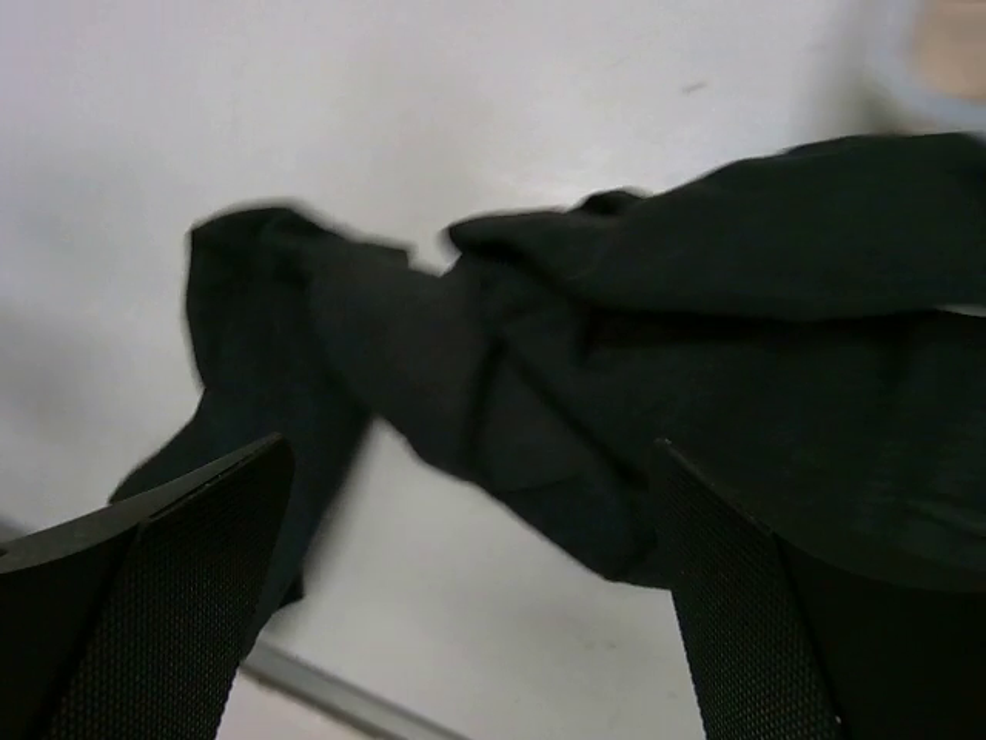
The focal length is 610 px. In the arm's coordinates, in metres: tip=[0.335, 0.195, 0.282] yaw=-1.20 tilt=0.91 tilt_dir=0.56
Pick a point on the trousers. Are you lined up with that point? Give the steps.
Trousers: at (649, 339)
Going straight down, the gripper lands at: (570, 409)
Gap right in the image: about 0.045 m
Gap up in the image: about 0.041 m
Image right, in the arm's axes = (cos(yaw), sin(yaw)) = (cos(-1.20), sin(-1.20)) = (0.362, -0.932)
Image up, in the arm's axes = (-sin(yaw), cos(yaw)) = (0.932, 0.362)
Move = gap right * image right + gap up * image up = 0.045 * (0.362, -0.932) + 0.041 * (0.932, 0.362) = (0.055, -0.027) m
Target = tip + move = (0.335, 0.195) + (0.055, -0.027) = (0.390, 0.168) m
Distance to move = sqrt(0.055^2 + (-0.027)^2) = 0.061 m
Lined up (within 0.02 m)? 0.061 >= 0.02, so no
